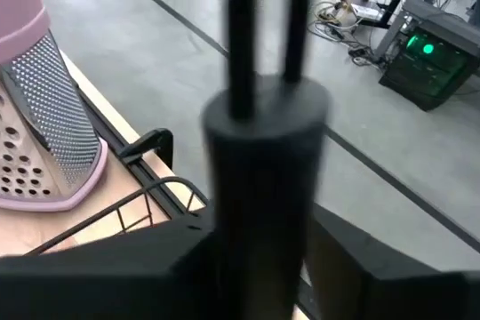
Operator: A card covers exactly one half of the image, left or right. Which half must it be if the grater @ <32, 149> is hidden?
a. left
b. right
Robot: a.
Operator: If the handle @ <4, 25> were dragged vertically to the bottom of the photo, would the bottom-left quarter contain it?
a. yes
b. no
Robot: a.
